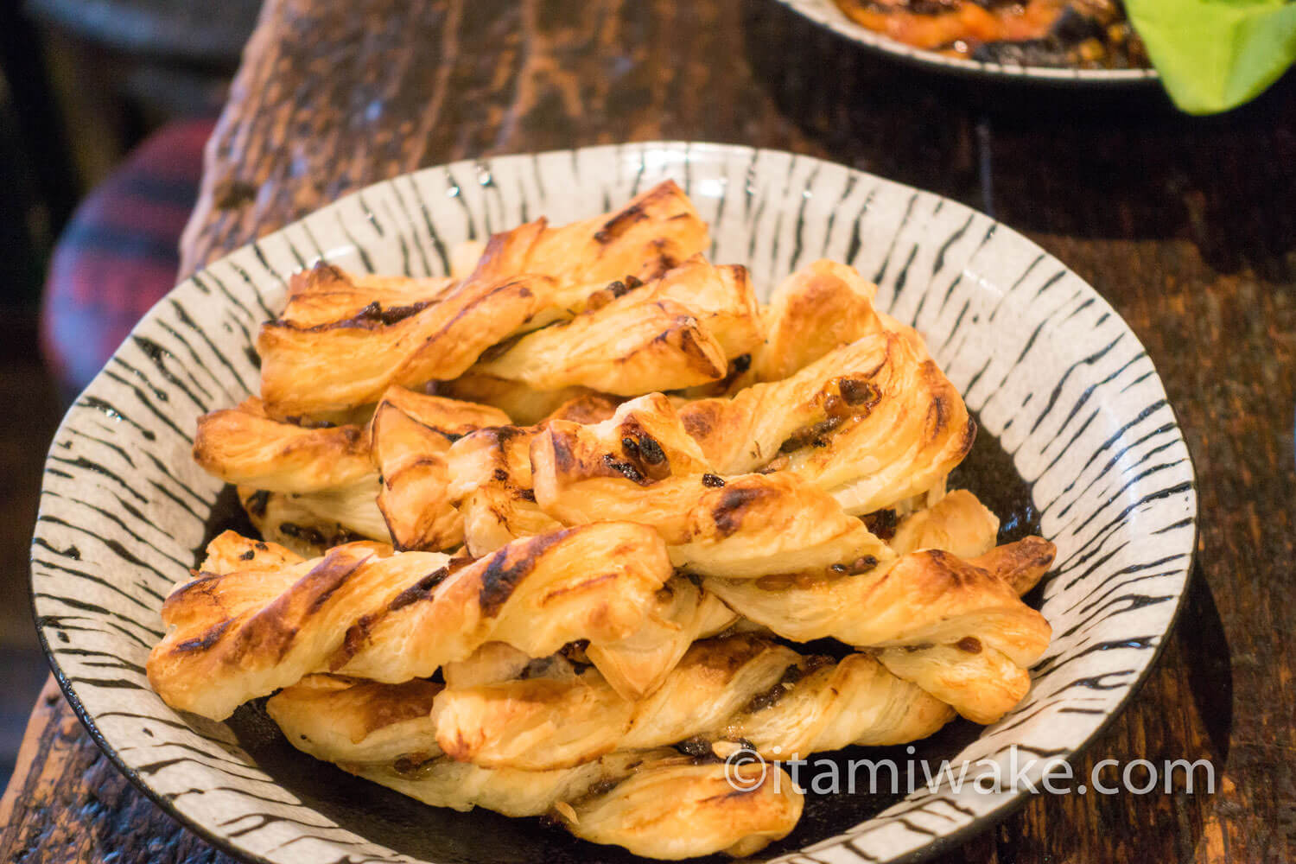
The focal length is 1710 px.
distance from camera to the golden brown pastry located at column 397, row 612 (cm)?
35.9 cm

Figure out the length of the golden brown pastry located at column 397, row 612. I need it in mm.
110 mm

